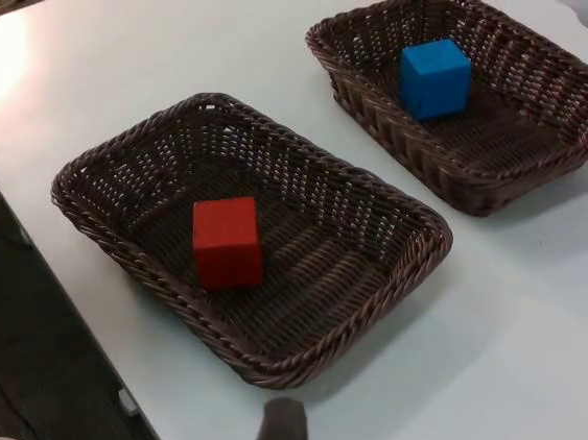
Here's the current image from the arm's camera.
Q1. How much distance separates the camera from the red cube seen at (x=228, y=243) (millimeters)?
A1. about 465mm

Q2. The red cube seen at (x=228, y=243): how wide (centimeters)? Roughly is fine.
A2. about 5cm

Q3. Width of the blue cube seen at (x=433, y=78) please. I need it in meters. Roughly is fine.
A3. about 0.07m

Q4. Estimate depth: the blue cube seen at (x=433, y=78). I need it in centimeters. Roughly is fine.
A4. about 59cm

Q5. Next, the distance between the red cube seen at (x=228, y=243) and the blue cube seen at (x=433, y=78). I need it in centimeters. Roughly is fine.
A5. about 27cm

